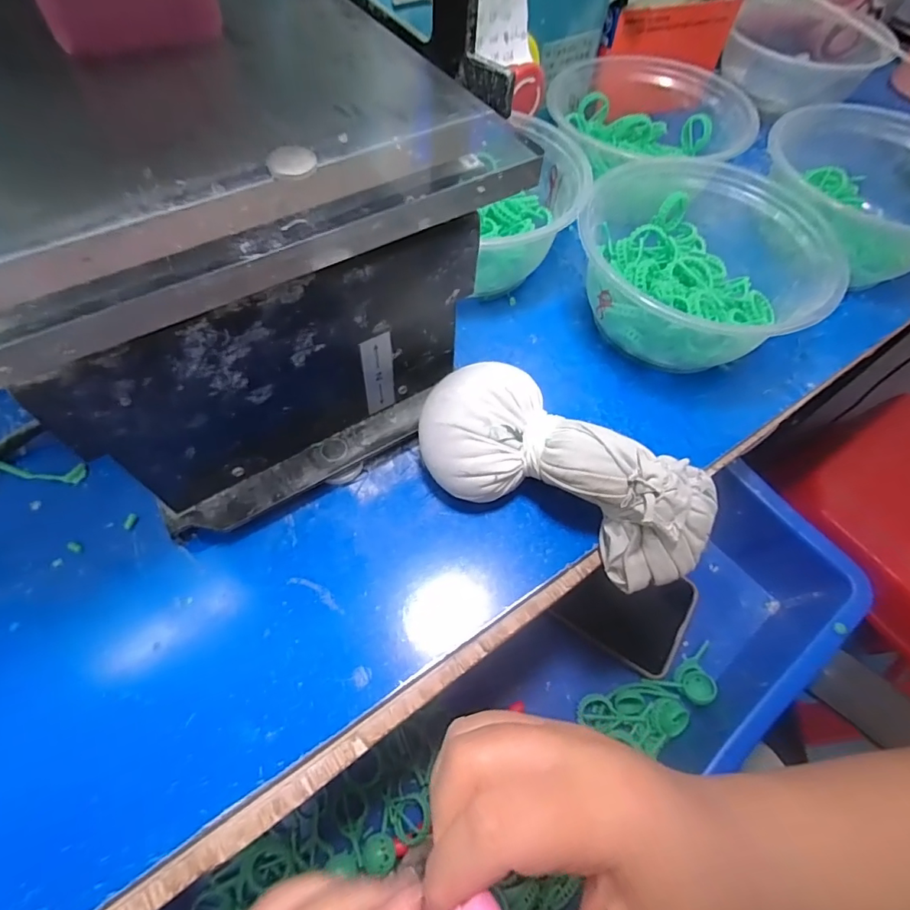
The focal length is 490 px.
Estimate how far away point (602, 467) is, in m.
0.201
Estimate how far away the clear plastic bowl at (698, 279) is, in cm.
28.3
